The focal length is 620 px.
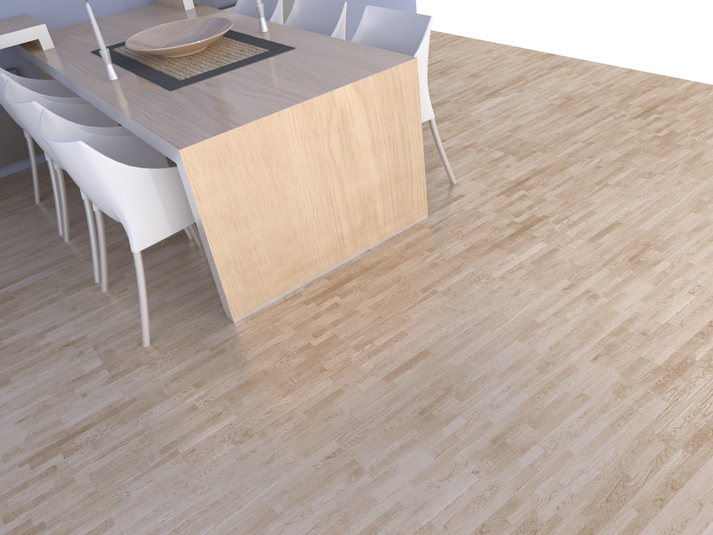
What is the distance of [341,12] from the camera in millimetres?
3046

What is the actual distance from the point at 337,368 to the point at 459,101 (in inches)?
92.3

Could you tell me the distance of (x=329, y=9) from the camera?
3164 millimetres

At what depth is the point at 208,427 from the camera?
6.36ft

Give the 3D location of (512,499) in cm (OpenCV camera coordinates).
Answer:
(41, 60, 161)

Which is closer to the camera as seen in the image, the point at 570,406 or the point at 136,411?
the point at 570,406

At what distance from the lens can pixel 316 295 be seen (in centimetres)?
242

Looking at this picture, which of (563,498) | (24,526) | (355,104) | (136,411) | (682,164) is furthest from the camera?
(682,164)

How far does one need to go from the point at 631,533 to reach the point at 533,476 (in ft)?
0.86

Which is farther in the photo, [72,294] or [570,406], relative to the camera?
[72,294]

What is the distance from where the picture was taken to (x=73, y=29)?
3.58m

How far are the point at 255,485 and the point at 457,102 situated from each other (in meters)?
2.81

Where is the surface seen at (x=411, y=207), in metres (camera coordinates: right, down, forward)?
(0.24, -0.26, 2.68)

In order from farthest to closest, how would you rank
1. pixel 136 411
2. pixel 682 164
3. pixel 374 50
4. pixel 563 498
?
pixel 682 164 > pixel 374 50 > pixel 136 411 > pixel 563 498

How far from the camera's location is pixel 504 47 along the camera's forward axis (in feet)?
15.0

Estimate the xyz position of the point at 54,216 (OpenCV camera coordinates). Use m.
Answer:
(-1.59, -0.27, 3.26)

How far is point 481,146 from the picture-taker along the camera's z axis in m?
3.29

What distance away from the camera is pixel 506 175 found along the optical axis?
9.84ft

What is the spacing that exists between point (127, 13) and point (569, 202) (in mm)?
2845

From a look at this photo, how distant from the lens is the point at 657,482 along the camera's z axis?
1.59 metres

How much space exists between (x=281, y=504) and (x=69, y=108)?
2.06 metres

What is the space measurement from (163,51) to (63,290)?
3.68 feet
